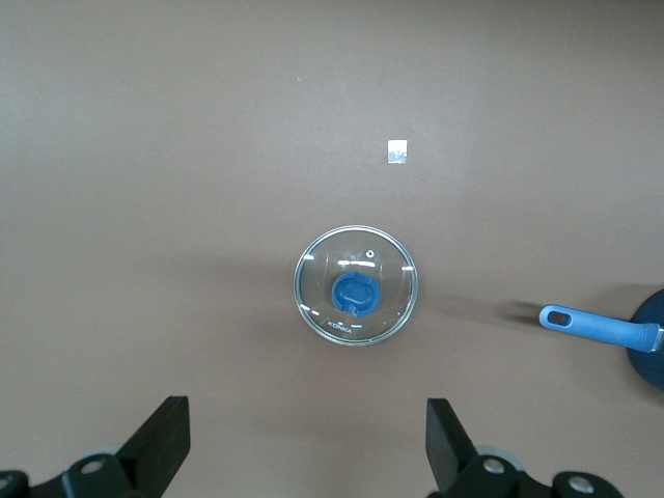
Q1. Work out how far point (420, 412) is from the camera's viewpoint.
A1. Around 59.2 centimeters.

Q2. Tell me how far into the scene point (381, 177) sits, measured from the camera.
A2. Around 54.2 centimeters.

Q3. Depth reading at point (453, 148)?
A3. Around 53.3 centimeters.

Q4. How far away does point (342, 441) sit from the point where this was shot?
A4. Around 60.3 centimeters.

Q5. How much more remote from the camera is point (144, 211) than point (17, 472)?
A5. Around 45.8 centimeters.

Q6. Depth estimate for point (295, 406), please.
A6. Around 59.7 centimeters.

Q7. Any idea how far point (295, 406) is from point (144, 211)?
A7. Around 35.5 centimeters.

